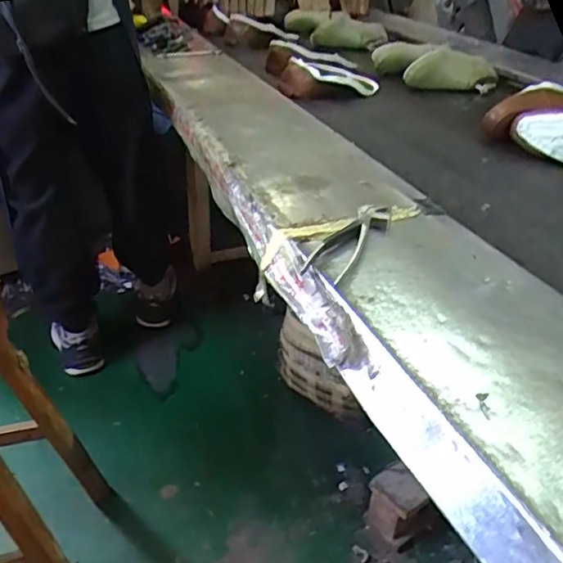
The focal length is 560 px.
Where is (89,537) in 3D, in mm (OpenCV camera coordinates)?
(-356, 475, 1046)

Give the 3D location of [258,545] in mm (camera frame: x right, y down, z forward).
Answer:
(-43, 504, 1077)

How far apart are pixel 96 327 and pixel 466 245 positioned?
96.6cm

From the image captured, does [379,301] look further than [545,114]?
No

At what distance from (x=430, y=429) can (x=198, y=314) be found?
1.166 metres

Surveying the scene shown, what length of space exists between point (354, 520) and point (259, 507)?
193mm

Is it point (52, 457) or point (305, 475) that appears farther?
point (305, 475)

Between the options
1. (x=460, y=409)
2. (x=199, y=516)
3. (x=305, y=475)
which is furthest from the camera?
(x=305, y=475)

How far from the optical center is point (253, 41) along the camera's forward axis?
5.401ft

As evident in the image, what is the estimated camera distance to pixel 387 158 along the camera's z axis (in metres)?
0.984

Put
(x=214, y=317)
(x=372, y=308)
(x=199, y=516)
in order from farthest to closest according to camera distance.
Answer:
(x=214, y=317)
(x=199, y=516)
(x=372, y=308)

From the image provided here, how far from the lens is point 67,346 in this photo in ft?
4.560

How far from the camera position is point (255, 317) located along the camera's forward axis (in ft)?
5.160

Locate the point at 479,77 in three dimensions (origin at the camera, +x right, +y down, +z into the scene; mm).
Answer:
(489, -505, 1394)

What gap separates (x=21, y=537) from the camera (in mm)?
756

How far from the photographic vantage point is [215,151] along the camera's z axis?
862 millimetres

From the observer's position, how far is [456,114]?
1.261 meters

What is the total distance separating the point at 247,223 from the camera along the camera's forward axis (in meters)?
0.754

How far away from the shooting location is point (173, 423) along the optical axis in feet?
4.345

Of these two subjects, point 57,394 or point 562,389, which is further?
point 57,394

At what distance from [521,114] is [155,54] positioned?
786 millimetres

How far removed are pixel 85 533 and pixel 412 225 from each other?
0.827 m

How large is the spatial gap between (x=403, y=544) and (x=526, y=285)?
699 millimetres
